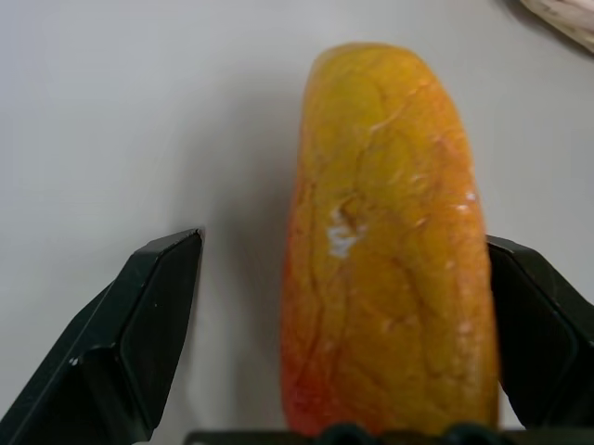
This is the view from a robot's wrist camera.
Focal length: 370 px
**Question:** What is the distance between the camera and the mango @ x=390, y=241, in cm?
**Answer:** It's about 6.2cm away.

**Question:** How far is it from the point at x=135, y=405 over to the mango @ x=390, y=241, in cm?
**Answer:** About 5.3cm, straight-line.

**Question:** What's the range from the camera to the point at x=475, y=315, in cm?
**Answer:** Approximately 6.3cm.

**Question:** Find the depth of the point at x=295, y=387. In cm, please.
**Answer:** Estimated at 6.3cm.

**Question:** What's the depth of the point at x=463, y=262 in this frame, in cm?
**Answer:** Roughly 6.4cm from the viewpoint.

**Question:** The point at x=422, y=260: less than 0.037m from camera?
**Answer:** no

